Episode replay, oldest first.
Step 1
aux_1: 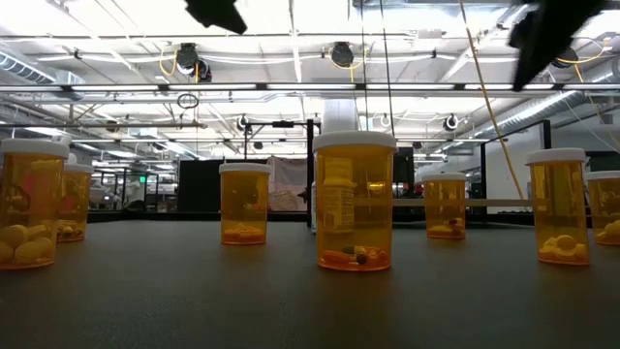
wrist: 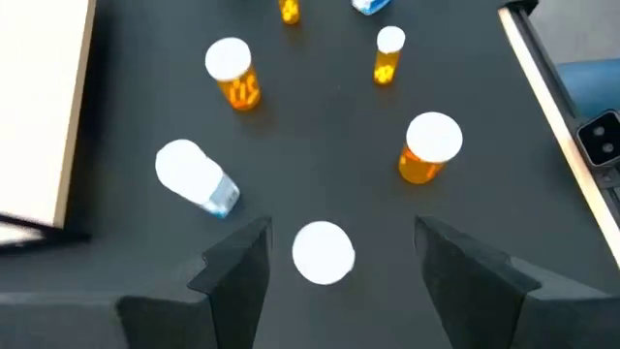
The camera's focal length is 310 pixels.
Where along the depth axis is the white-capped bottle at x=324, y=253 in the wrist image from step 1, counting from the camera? 23.8 centimeters
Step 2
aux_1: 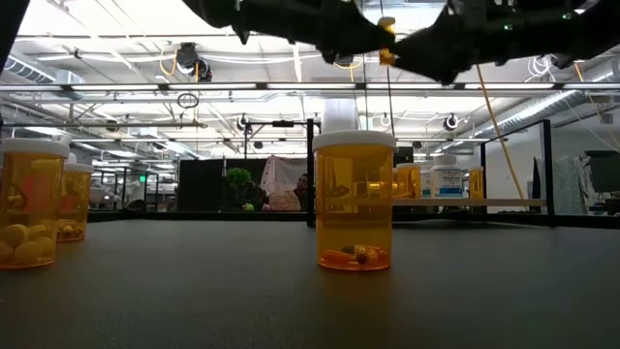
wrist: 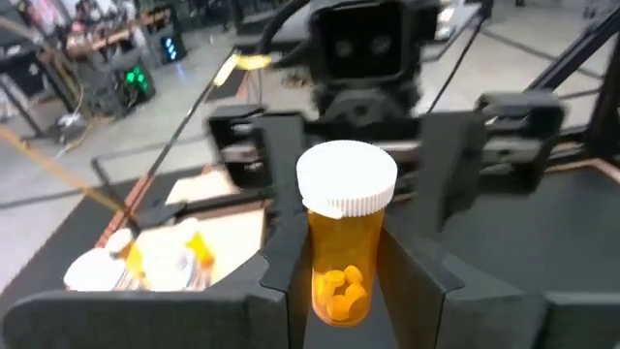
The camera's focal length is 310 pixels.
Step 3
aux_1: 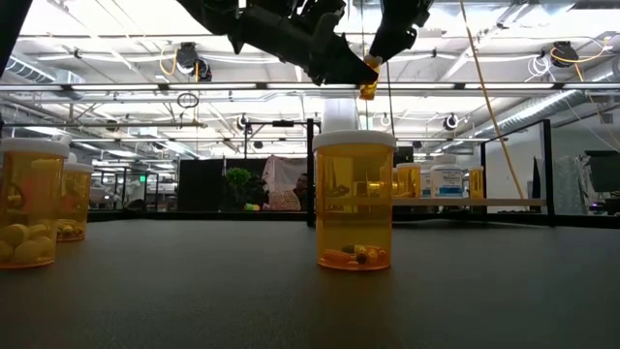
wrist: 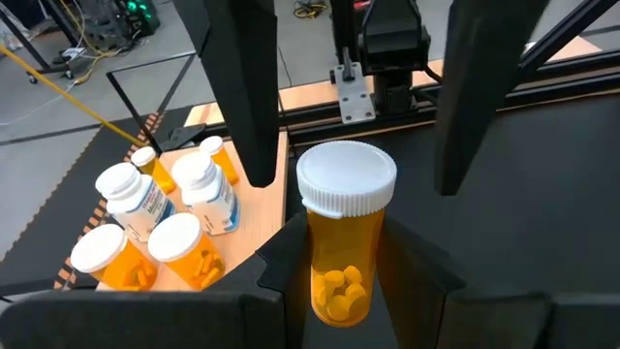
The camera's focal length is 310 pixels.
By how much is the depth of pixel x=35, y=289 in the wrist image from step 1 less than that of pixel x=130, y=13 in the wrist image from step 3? 322.7 centimeters
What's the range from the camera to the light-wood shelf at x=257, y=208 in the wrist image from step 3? 35.4 centimeters
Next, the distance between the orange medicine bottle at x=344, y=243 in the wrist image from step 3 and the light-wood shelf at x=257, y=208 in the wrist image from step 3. 27.9 centimeters
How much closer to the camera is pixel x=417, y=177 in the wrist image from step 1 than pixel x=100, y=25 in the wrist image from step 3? 313.4 centimeters
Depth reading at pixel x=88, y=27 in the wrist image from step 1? 37.5 centimeters
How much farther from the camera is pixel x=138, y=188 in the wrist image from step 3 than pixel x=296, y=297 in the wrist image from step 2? 24.6 centimeters
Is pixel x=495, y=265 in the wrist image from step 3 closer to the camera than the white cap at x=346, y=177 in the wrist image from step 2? no
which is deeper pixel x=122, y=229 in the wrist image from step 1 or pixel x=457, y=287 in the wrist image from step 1 pixel x=122, y=229 in the wrist image from step 1
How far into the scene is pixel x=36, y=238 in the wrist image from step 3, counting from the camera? 171.0 centimeters
